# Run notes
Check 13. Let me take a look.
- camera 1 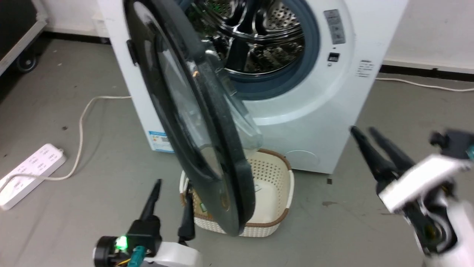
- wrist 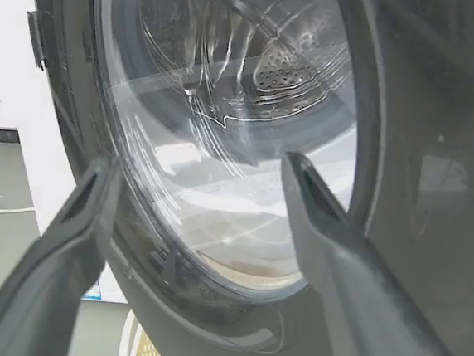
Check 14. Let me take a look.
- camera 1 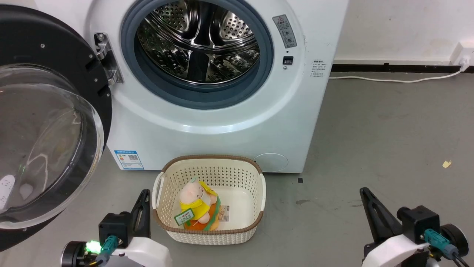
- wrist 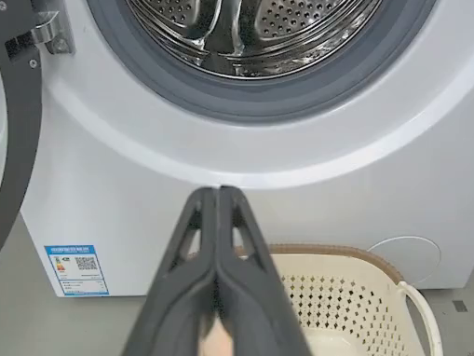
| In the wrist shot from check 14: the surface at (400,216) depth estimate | 57.4 cm |
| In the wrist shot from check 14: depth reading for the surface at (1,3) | 35.9 cm |
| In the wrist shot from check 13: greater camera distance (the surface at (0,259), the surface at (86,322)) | the surface at (0,259) |
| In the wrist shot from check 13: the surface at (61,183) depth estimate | 54.4 cm |
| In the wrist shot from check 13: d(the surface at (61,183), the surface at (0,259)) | 36.0 cm |
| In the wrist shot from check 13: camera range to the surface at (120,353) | 45.7 cm |
